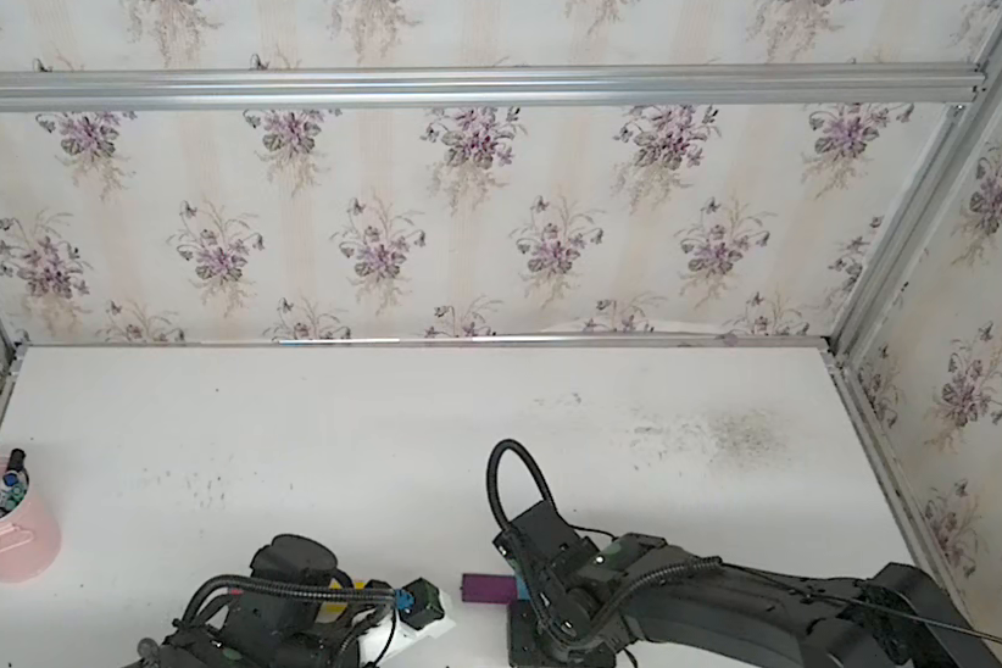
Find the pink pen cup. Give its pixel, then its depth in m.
(20, 545), 0.948 m
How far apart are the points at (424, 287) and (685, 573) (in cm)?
68.3
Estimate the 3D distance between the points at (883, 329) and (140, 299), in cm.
101.9
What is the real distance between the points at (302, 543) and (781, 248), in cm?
81.9
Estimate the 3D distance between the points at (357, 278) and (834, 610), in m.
0.817
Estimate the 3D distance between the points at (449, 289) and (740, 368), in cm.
42.1
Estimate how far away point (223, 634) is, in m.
0.707
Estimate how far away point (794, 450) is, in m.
1.132
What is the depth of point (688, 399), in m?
1.186
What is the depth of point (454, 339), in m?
1.278
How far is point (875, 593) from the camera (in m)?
0.525
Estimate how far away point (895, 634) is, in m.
0.535
